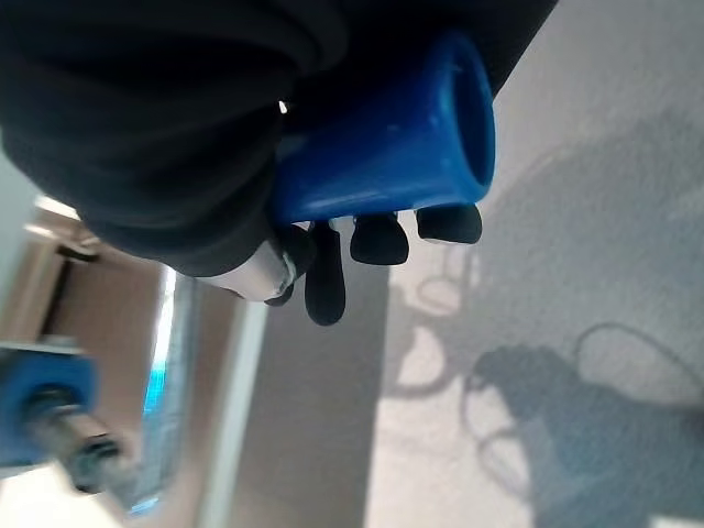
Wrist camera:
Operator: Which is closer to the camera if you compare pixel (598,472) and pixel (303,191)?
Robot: pixel (303,191)
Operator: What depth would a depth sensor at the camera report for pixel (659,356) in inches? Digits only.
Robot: 14.5
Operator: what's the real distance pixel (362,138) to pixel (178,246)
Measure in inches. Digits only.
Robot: 1.9
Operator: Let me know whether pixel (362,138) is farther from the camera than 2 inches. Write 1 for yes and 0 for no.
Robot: 1
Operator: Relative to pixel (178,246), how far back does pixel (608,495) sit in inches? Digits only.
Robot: 11.3
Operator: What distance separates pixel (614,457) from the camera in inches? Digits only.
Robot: 14.5
